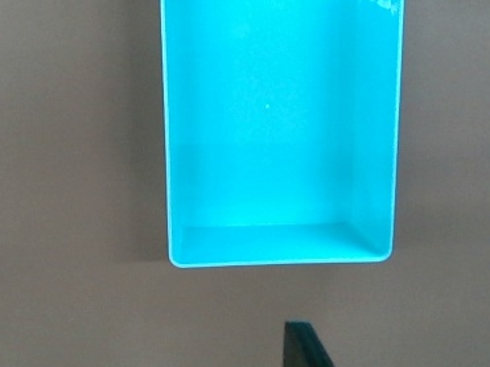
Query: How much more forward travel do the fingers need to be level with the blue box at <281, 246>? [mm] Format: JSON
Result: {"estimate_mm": 407}
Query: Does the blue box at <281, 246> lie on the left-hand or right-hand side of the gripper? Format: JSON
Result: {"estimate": "right"}
